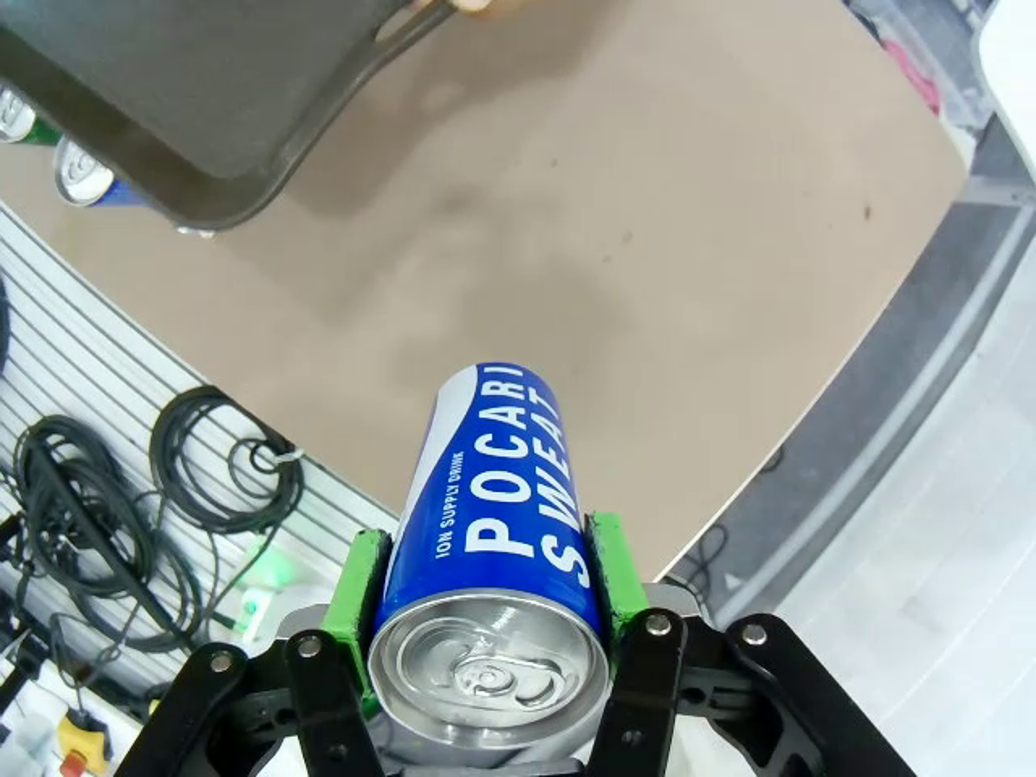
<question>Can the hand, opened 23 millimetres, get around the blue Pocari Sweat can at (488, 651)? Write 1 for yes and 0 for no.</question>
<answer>0</answer>
